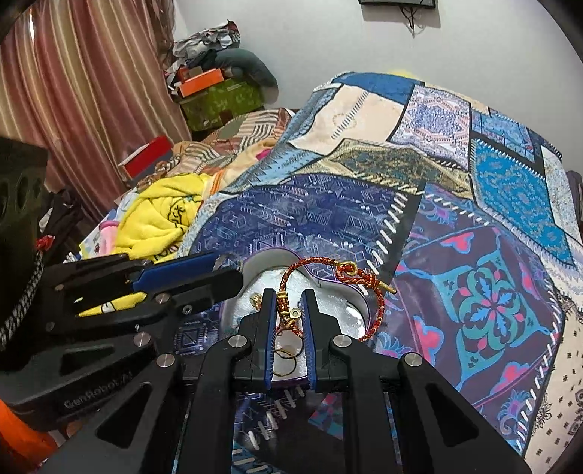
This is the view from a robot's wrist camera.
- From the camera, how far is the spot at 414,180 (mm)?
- 230 millimetres.
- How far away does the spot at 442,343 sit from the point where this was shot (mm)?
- 129 millimetres.
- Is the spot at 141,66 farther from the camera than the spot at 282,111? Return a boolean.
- True
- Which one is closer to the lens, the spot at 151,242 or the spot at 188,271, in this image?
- The spot at 188,271.
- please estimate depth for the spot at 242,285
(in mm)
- 128 millimetres.
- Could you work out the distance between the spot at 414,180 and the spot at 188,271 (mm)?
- 241 millimetres.
